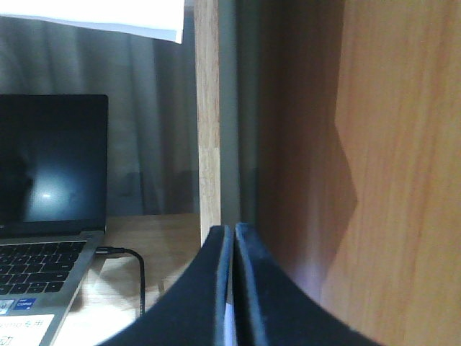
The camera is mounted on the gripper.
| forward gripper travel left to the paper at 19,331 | 167 mm |
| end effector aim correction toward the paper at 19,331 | Left 205 mm, down 210 mm |
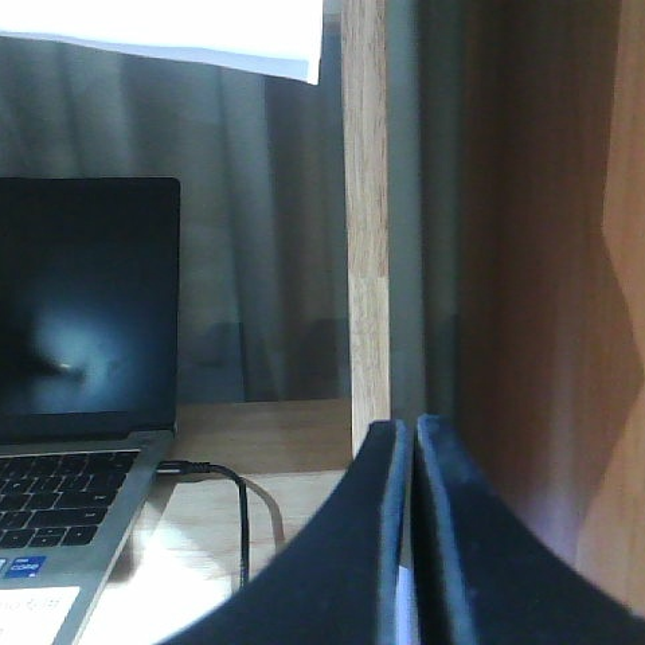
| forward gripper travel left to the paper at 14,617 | 168 mm |
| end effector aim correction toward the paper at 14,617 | Left 206 mm, down 211 mm |
